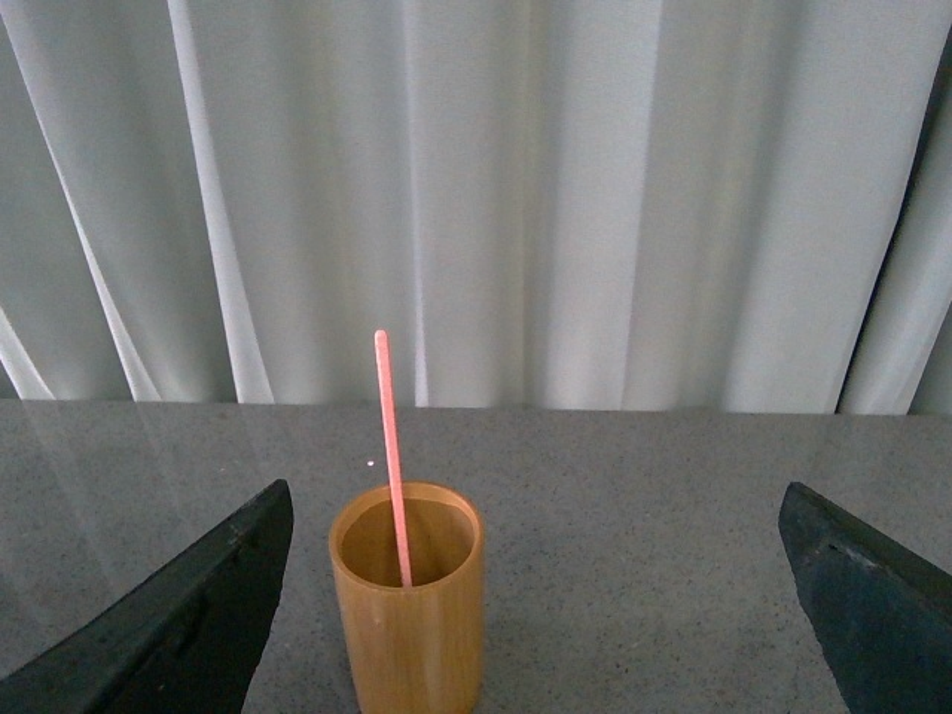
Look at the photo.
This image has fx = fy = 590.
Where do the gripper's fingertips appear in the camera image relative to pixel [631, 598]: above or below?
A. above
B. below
A.

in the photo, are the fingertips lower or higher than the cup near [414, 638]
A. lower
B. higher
B.

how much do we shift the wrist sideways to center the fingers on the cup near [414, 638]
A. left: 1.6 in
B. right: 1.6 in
A.

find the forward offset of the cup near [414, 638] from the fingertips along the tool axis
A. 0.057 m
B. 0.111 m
B.

